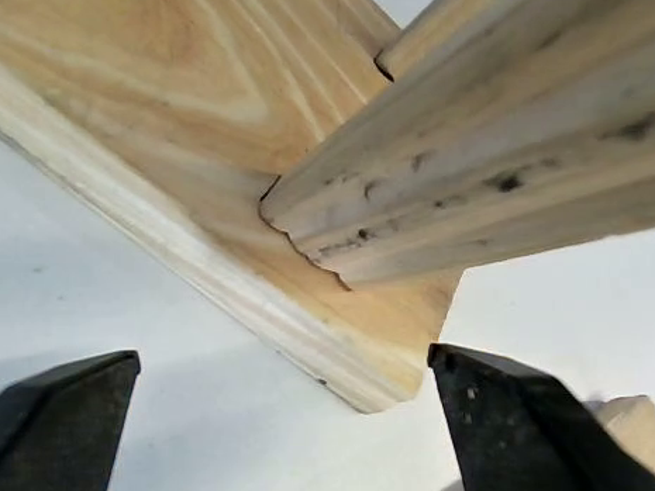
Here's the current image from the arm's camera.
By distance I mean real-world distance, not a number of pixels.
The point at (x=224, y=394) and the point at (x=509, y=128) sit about 0.10 m from each other.
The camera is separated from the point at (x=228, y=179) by 0.13 m.
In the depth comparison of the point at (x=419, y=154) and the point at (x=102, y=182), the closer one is the point at (x=419, y=154).
